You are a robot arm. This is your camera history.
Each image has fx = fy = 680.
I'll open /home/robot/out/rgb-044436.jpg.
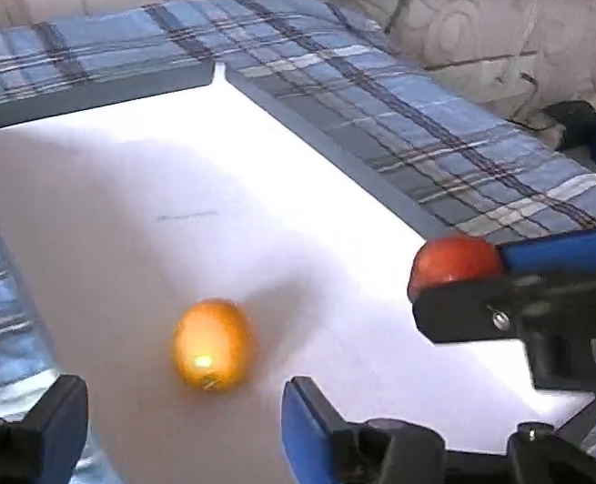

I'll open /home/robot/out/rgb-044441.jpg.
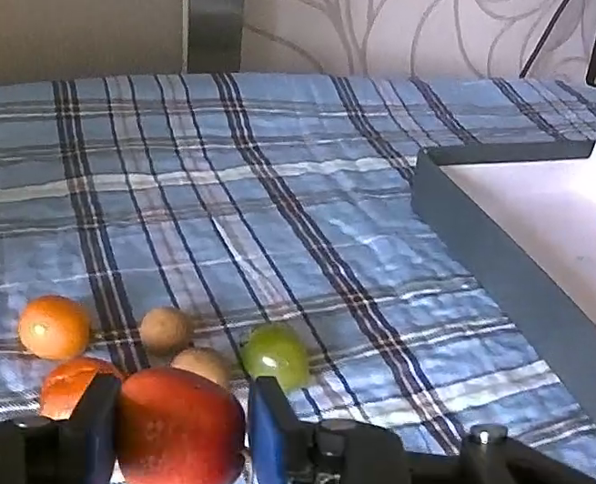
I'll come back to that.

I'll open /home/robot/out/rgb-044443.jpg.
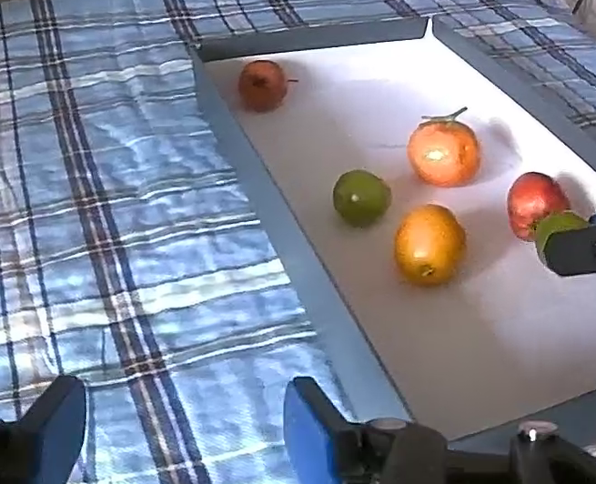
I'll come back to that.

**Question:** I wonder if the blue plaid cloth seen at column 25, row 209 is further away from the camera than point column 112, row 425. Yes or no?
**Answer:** yes

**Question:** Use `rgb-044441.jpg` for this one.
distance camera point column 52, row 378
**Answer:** Point column 52, row 378 sits about 26.7cm away.

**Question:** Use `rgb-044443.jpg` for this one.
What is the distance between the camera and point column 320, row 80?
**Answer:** The camera is 44.2cm from point column 320, row 80.

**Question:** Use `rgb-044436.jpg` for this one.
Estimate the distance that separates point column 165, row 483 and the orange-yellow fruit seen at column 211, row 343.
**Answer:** I get 5.4cm.

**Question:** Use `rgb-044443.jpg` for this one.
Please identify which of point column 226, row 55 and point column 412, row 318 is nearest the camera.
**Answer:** That's point column 412, row 318.

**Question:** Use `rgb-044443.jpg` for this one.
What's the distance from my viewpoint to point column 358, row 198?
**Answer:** Maybe 32.4cm.

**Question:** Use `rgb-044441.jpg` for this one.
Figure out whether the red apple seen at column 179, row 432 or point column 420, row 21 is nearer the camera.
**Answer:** Looks like the red apple seen at column 179, row 432.

